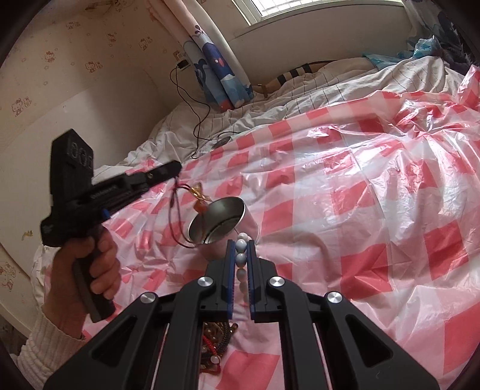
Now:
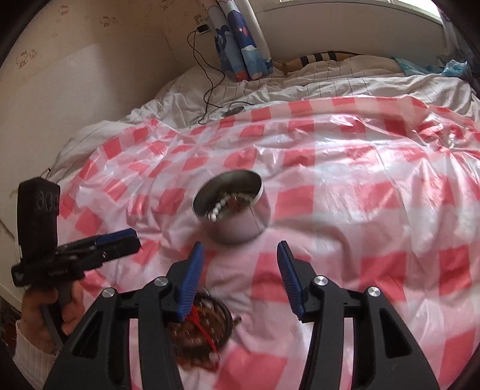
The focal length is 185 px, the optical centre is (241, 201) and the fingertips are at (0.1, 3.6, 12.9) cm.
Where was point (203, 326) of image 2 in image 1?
[206, 335]
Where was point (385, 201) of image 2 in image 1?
[359, 200]
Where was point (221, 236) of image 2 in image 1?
[216, 257]
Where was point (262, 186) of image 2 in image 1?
[245, 208]
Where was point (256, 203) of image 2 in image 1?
[239, 223]
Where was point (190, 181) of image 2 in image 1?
[188, 214]
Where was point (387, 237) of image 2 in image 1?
[364, 234]
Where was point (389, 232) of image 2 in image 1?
[365, 229]
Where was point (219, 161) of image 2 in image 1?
[211, 192]
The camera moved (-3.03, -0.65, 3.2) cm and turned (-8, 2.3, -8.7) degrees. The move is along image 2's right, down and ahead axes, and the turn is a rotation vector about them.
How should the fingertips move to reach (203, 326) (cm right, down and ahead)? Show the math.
Match in image 1: (206, 335)
Lens distortion: too large to triangulate
Depth by eye ≈ 15.5 cm
Right of the camera ≈ -3.8 cm
Down from the camera ≈ 12.9 cm
From the fingertips = (right, down, depth) − fingertips = (-3.8, 12.9, 15.5) − (0.1, 3.6, 12.9) = (-3.9, 9.3, 2.6) cm
Is that point where the fingertips would close? no
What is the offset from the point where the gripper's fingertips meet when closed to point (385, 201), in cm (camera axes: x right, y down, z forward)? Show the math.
Match in image 1: (359, 200)
Lens distortion: too large to triangulate
Depth by eye ≈ 17.2 cm
Right of the camera ≈ 17.3 cm
Down from the camera ≈ 0.0 cm
From the fingertips = (right, down, depth) − fingertips = (17.3, 0.0, 17.2) − (0.1, 3.6, 12.9) = (17.2, -3.6, 4.3) cm
Is that point where the fingertips would close? no
